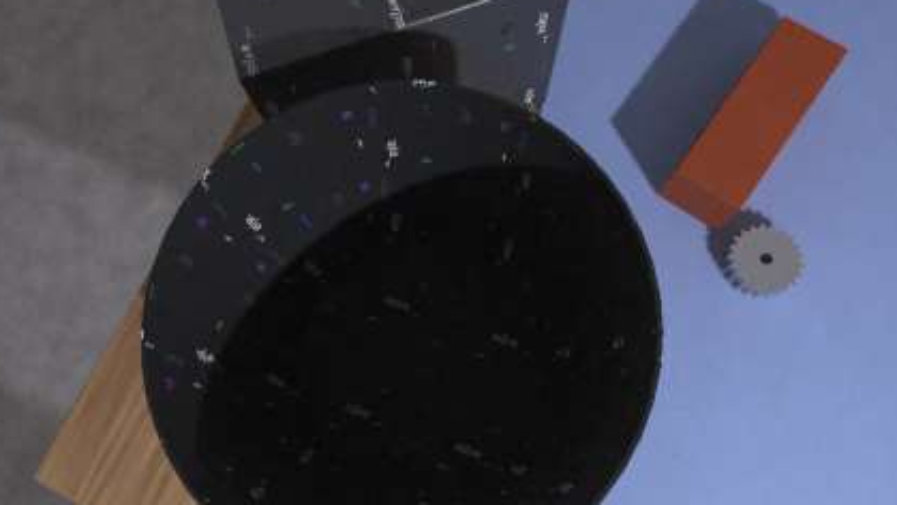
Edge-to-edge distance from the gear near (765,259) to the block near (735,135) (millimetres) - 9 mm
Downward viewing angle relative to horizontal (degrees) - 73 deg
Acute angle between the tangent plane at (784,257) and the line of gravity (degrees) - 90 deg
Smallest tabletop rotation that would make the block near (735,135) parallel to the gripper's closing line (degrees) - 53 deg
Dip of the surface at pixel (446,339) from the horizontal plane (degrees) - 0 deg
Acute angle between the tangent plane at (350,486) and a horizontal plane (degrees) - 69 deg
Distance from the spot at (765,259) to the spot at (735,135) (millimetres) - 72 mm
